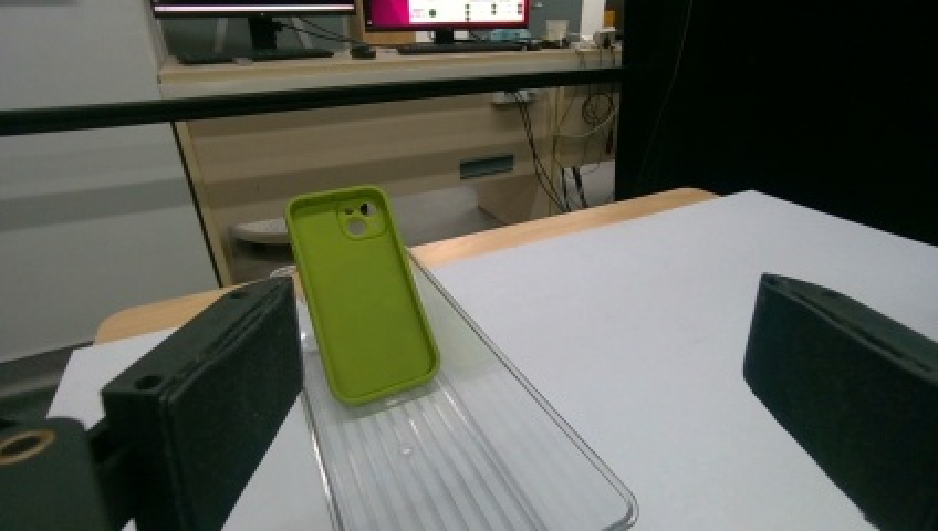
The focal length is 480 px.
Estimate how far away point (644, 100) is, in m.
1.483
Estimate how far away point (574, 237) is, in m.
0.548
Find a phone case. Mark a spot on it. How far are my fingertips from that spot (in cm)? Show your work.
Where the fingertips would meet: at (514, 292), depth ≈ 11.2 cm
Phone case: at (379, 355), depth ≈ 32.6 cm
Forward = object depth - fingertip depth = 32.6 - 11.2 = 21.4 cm
Right of the fingertips ≈ -7.1 cm
Down from the fingertips ≈ 5.5 cm
Straight-line distance = √(forward² + right² + down²) = √(21.4² + (-7.1)² + 5.5²) = 23.2 cm
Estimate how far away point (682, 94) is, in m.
1.423
